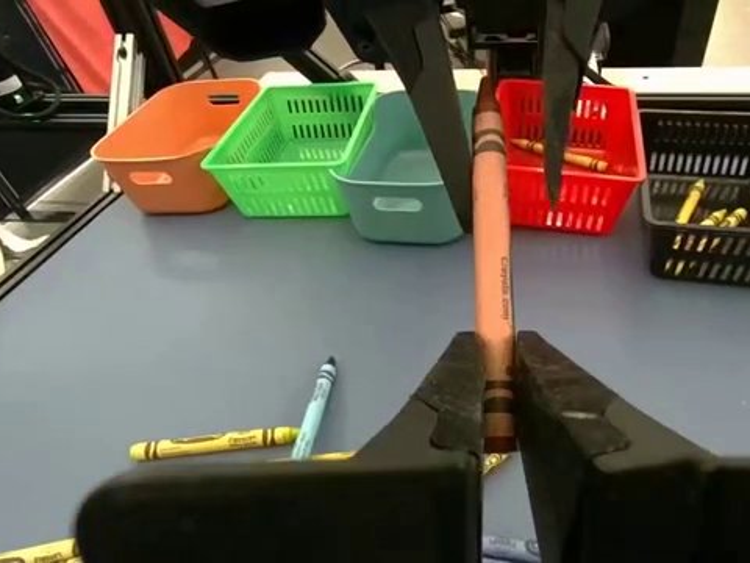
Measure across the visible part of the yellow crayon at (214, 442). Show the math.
Actual size ≈ 8.6 cm
Opposite edges: (130, 452), (297, 433)
Size in pixels = √((297 − 130)² + (452 − 433)²) = 168 px
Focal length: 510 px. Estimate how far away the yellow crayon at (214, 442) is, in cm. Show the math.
Distance = focal length × actual size ÷ size in pixels = 510 × 8.6 ÷ 168 = 26.1 cm
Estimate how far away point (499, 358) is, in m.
0.104
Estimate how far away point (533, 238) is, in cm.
37.6
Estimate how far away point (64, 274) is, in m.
0.384
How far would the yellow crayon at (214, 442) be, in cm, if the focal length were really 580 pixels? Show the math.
Distance = focal length × actual size ÷ size in pixels = 580 × 8.6 ÷ 168 = 29.7 cm
